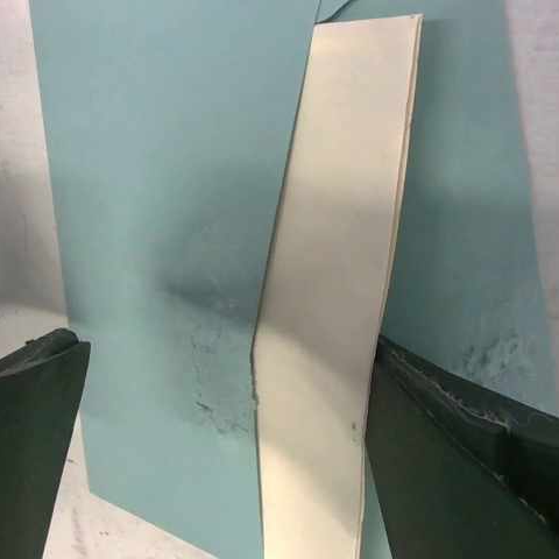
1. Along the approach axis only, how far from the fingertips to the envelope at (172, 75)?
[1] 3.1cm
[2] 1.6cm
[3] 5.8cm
3
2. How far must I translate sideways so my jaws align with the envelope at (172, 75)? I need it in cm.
1.2cm to the left
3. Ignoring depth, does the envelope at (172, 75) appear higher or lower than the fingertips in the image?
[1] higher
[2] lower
1
